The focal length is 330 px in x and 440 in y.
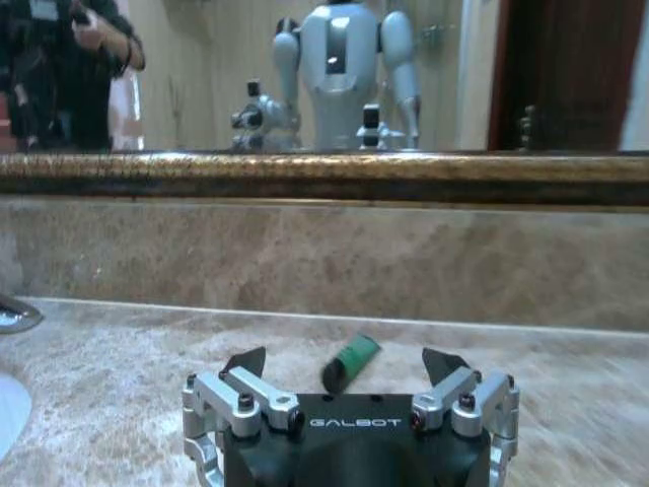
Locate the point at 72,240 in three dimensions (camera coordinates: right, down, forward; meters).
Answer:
(-0.393, -0.010, 0.505)

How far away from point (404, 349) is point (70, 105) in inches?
56.58

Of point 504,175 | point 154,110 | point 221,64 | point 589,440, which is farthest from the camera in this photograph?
point 221,64

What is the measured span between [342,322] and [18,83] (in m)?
1.452

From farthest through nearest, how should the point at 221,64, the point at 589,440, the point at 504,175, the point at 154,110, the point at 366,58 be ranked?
the point at 221,64 > the point at 154,110 > the point at 366,58 > the point at 504,175 > the point at 589,440

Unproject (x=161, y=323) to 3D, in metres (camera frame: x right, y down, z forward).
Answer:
(-0.236, 0.079, 0.469)

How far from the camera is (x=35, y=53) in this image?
1.178 meters

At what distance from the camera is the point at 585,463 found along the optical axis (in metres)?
0.281

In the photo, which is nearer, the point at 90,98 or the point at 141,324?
the point at 141,324

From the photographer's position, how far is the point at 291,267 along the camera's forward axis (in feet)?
1.536

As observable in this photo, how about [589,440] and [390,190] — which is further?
[390,190]

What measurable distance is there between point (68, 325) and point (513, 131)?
4.806ft

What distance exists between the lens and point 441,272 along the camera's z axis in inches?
17.47

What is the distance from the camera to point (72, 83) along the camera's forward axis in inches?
48.56

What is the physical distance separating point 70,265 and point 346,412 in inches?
22.10

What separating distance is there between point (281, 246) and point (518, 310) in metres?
0.328

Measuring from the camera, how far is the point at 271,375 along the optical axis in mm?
377

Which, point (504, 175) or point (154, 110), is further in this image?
point (154, 110)

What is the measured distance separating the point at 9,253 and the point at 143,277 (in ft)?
0.749

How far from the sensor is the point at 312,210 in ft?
1.483

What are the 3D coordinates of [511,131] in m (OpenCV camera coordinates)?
(0.740, -0.355, 1.321)

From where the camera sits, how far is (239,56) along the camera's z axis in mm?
2292

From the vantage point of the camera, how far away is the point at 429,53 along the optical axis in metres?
2.243
